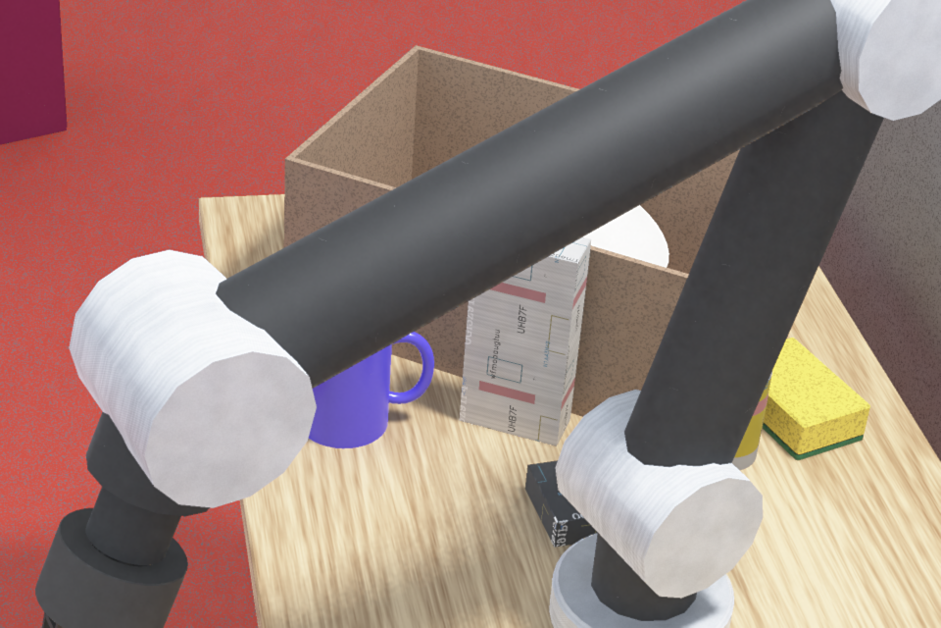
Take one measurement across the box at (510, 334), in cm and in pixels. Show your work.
True size ≈ 9.3 cm
Opposite edges: (467, 329), (578, 342)
Size in the image = √((578 - 467)² + (342 - 329)²) = 112 px
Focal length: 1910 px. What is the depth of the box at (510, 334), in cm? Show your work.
Depth = focal length · true size / size in the image = 1910 · 9.3 / 112 = 158.6 cm
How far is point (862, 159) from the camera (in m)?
1.258
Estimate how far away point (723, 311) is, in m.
1.292
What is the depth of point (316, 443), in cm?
161.5
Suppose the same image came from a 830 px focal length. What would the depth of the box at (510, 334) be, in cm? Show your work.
Depth = focal length · true size / size in the image = 830 · 9.3 / 112 = 68.9 cm
